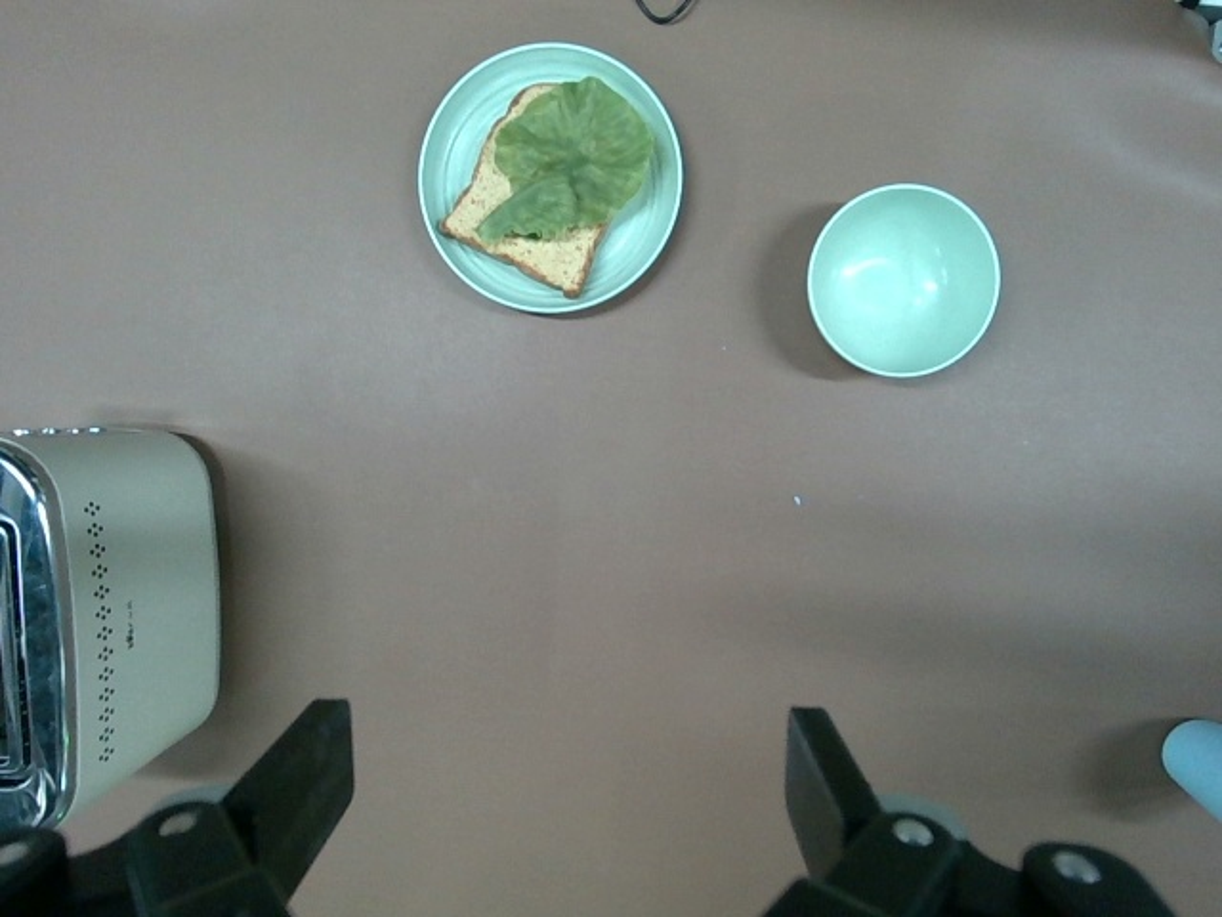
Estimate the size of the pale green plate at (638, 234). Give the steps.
Physical size ≈ 20.2 cm
Edge pixels: (550, 42), (550, 312)
Size in the image = 312 - 42 = 270 px
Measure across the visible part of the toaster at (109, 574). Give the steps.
Physical size ≈ 24.1 cm
Edge pixels: (109, 430), (109, 788)
Size in the image = 788 - 430 = 358 px
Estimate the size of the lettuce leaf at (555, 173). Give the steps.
Physical size ≈ 14.5 cm
Edge pixels: (488, 241), (627, 102)
Size in the image = √((627 - 488)² + (241 - 102)²) = 197 px
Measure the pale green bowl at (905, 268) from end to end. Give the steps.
Physical size ≈ 13.6 cm
Edge pixels: (904, 184), (904, 375)
Size in the image = 375 - 184 = 191 px
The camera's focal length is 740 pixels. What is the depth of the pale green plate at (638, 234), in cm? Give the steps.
Distance from the camera = focal length × physical size / size in the image = 740 × 20.2 / 270 = 55.4 cm
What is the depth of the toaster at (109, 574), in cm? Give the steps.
Distance from the camera = focal length × physical size / size in the image = 740 × 24.1 / 358 = 49.8 cm
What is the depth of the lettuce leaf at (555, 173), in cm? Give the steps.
Distance from the camera = focal length × physical size / size in the image = 740 × 14.5 / 197 = 54.5 cm
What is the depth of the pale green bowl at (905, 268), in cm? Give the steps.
Distance from the camera = focal length × physical size / size in the image = 740 × 13.6 / 191 = 52.7 cm
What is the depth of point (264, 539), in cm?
60.4
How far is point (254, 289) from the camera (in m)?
0.589
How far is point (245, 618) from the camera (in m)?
0.609
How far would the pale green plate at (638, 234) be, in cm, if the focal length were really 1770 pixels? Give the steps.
Distance from the camera = focal length × physical size / size in the image = 1770 × 20.2 / 270 = 132.4 cm
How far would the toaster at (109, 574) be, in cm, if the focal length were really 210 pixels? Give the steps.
Distance from the camera = focal length × physical size / size in the image = 210 × 24.1 / 358 = 14.1 cm
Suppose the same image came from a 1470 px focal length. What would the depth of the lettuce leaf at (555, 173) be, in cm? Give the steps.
Distance from the camera = focal length × physical size / size in the image = 1470 × 14.5 / 197 = 108.2 cm
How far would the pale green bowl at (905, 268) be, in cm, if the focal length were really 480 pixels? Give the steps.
Distance from the camera = focal length × physical size / size in the image = 480 × 13.6 / 191 = 34.2 cm
